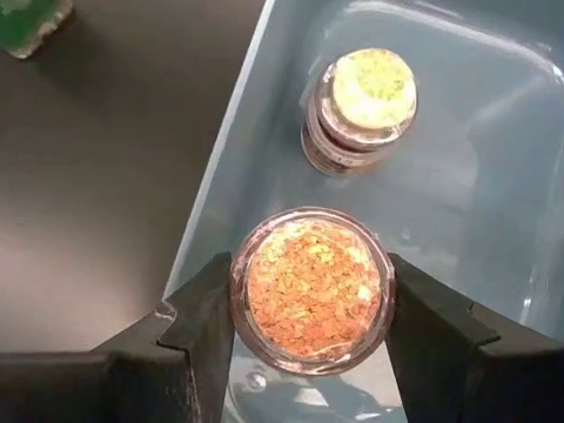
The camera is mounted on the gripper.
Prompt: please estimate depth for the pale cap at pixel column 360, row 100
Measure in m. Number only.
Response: 0.147

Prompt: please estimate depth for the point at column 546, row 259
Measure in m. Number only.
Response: 0.193

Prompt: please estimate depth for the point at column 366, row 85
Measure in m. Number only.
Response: 0.148

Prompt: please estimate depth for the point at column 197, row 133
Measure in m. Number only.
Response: 0.203

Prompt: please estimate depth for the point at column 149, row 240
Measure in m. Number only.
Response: 0.195

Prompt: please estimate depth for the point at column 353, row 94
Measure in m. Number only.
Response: 0.147

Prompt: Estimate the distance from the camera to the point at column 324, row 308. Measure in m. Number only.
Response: 0.084

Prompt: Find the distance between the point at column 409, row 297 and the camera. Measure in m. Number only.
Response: 0.083

